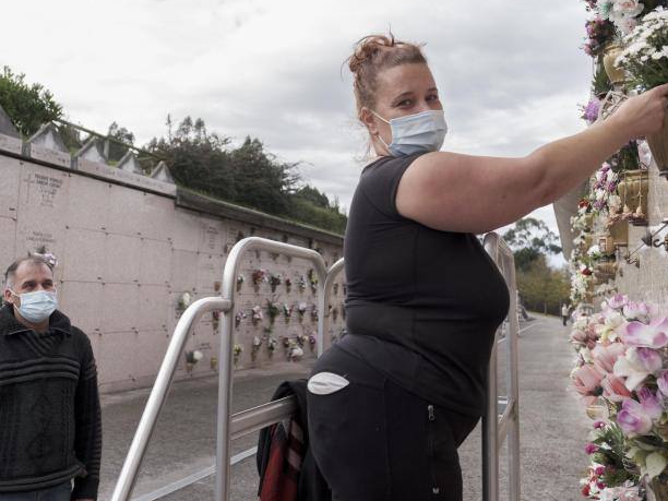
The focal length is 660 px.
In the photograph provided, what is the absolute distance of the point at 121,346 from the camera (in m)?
10.3

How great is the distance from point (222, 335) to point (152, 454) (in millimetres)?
4759

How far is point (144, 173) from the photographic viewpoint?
11550mm

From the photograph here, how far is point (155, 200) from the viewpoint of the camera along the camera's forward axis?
11.4 m

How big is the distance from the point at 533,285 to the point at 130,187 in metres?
54.7

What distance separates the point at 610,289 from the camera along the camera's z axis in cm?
517

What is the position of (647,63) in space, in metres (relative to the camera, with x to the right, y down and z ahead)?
(0.96, -0.57, 2.03)

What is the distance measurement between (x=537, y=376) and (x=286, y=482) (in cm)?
1155

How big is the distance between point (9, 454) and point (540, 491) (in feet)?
12.5

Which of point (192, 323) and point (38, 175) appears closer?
point (192, 323)

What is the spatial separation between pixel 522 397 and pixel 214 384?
4.82 meters

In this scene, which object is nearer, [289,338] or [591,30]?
[591,30]

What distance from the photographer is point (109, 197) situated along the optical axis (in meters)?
10.3

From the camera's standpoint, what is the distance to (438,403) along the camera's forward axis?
136cm

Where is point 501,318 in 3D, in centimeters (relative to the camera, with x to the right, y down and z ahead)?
(36, 15, 143)

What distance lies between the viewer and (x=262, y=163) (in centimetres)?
2069

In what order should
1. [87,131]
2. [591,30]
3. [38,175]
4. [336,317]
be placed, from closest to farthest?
[591,30] → [38,175] → [87,131] → [336,317]

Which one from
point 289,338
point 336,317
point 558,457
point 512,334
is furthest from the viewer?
point 336,317

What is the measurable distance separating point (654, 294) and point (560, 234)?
742 centimetres

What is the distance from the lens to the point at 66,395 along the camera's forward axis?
3.03m

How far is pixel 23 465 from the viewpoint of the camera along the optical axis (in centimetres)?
282

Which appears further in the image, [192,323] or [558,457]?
[558,457]

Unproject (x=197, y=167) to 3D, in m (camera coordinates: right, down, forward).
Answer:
(-4.05, -2.45, 19.58)
